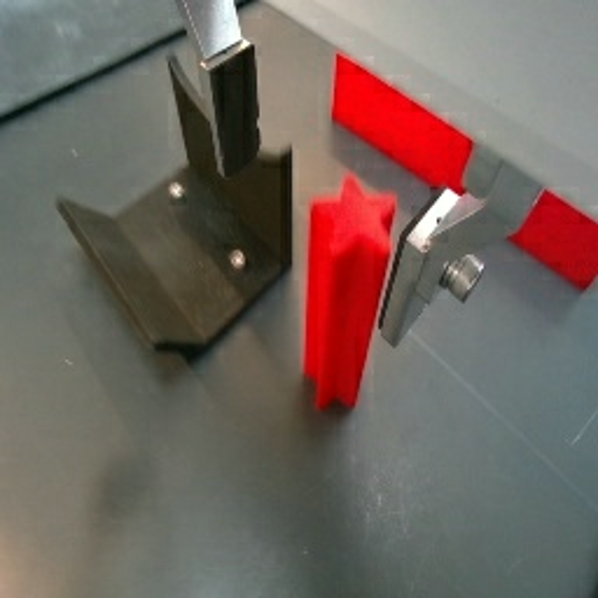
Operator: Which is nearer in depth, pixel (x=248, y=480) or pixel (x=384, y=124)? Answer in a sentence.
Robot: Pixel (x=248, y=480) sits closer.
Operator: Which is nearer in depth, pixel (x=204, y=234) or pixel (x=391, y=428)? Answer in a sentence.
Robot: Pixel (x=391, y=428) sits closer.
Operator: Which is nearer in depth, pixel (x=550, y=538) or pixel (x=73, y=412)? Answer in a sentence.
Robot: Pixel (x=550, y=538) sits closer.
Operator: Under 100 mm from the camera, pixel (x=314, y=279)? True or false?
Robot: False.
